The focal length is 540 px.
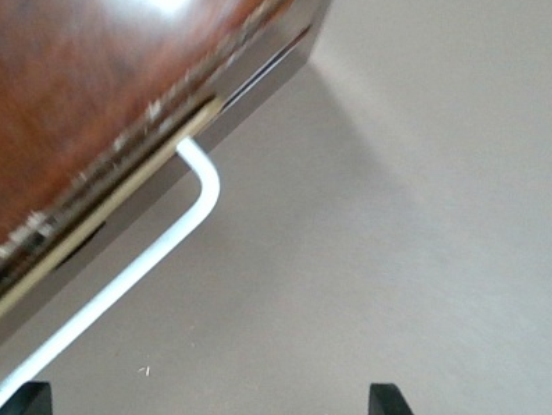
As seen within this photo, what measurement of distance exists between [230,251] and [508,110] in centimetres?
21.8

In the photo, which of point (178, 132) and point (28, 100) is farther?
point (178, 132)

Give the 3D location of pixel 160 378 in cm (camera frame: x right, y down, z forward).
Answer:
(-8.5, 12.5, 38.9)

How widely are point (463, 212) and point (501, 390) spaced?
131mm

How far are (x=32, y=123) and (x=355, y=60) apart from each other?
0.861 feet

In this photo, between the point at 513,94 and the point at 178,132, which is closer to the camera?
the point at 178,132

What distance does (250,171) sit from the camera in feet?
1.259

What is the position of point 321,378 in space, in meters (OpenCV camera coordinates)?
(0.033, 0.123, 0.391)

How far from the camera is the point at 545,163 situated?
387 mm

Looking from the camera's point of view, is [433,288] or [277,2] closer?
[277,2]

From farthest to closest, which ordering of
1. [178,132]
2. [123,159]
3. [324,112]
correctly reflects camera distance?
[324,112]
[178,132]
[123,159]

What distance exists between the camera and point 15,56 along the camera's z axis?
0.545 feet

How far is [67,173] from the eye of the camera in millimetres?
168

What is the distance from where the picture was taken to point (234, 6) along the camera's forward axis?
167 mm

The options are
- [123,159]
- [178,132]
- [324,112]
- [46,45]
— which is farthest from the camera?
[324,112]

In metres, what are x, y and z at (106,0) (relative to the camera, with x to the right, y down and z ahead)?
(-0.053, -0.065, 0.166)

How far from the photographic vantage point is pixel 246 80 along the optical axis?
0.240 meters

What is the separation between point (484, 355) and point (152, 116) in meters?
0.321

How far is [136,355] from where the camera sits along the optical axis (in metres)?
0.388

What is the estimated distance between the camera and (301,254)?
0.387 meters

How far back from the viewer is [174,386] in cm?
38.9

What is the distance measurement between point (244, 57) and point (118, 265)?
0.777ft

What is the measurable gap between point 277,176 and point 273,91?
60 mm
